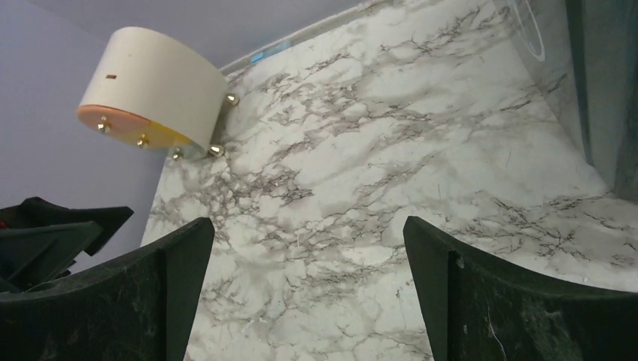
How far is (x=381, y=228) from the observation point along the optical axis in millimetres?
425

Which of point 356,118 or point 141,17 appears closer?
point 356,118

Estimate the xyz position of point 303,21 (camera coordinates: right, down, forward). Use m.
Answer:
(-0.037, -0.330, 0.664)

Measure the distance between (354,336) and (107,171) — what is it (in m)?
0.741

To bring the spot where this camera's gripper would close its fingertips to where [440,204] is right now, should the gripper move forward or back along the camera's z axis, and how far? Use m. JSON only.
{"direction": "forward", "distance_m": 0.238}

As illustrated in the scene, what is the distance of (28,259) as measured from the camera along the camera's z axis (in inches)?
11.76

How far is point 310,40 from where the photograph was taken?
650mm

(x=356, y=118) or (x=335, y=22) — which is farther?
(x=335, y=22)

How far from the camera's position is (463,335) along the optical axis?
0.089m

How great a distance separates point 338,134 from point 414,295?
267 millimetres

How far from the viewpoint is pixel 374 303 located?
1.311 feet

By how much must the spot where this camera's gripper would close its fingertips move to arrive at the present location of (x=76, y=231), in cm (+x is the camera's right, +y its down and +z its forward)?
(-23.2, 2.9, 16.5)

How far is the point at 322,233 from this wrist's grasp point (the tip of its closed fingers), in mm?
338

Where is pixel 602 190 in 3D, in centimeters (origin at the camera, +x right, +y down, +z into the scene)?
(26.0, 0.7, 29.8)

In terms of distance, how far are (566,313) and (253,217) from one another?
0.561 meters

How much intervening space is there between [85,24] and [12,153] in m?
0.339

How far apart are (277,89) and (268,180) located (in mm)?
198

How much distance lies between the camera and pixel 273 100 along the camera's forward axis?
662 mm

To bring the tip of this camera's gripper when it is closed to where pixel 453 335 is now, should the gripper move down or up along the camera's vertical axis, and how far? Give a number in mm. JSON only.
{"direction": "down", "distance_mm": 27}

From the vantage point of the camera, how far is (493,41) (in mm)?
409

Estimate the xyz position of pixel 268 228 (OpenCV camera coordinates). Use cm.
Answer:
(-8.9, 7.7, 55.5)

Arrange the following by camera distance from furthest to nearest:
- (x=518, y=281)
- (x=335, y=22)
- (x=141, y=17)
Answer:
(x=141, y=17) → (x=335, y=22) → (x=518, y=281)

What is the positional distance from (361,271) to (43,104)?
2.602 ft

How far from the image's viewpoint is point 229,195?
0.653 meters

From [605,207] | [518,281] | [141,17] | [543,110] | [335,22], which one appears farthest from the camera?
[141,17]

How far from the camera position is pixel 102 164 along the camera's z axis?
0.804 metres

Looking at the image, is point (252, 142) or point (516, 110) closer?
point (516, 110)
